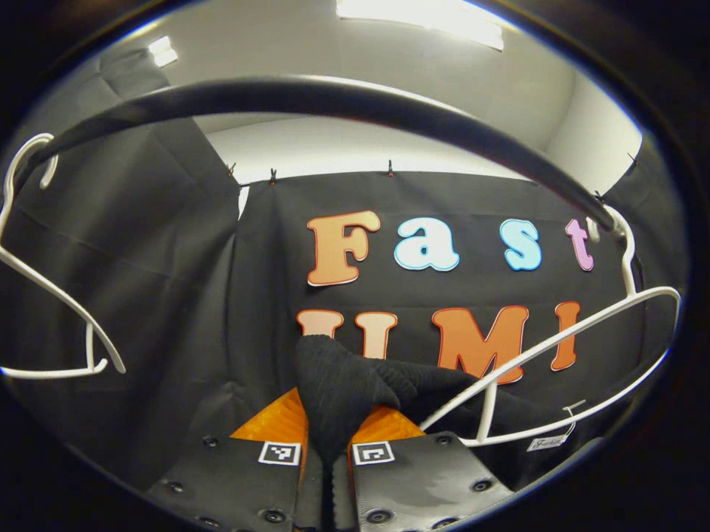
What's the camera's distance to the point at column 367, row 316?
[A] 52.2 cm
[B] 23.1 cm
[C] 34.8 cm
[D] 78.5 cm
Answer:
[D]
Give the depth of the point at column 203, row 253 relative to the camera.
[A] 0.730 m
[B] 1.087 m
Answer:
[A]
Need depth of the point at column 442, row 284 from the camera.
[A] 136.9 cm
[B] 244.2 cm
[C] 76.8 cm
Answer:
[C]
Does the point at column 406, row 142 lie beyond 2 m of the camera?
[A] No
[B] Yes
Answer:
[A]
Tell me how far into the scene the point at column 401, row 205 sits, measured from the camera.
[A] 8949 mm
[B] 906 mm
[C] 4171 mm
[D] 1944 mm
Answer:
[B]
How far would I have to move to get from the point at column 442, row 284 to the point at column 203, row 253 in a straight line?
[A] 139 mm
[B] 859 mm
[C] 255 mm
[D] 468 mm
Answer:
[B]
